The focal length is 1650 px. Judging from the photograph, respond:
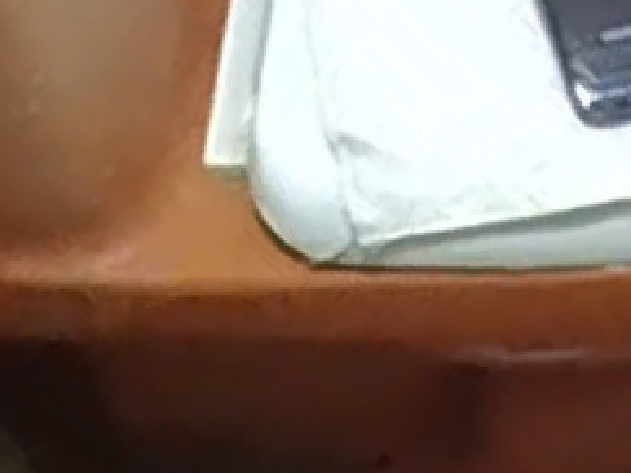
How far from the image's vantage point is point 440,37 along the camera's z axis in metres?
0.85

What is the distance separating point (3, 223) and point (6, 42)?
0.10 meters

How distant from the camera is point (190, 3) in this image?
95.6 cm

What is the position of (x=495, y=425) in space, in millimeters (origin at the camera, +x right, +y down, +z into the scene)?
(123, 129, 1129)

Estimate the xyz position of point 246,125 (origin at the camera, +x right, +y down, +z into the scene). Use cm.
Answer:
(-3.5, -5.8, 86.0)

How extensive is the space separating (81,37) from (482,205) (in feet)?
0.71

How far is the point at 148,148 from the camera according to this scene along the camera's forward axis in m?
0.87

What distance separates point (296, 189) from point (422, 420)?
35.0cm

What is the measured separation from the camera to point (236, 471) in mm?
1151

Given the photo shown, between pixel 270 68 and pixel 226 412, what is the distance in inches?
13.57

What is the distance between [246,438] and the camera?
1145 mm

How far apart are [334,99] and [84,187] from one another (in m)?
0.13

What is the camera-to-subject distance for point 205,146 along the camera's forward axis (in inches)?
34.60

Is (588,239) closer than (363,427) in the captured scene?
Yes

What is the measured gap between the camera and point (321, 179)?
32.30 inches

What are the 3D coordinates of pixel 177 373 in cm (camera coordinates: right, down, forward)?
(-9.3, 9.2, 113.2)

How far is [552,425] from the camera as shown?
112.5cm

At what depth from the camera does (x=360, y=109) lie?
828 millimetres

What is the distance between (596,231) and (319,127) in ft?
0.48
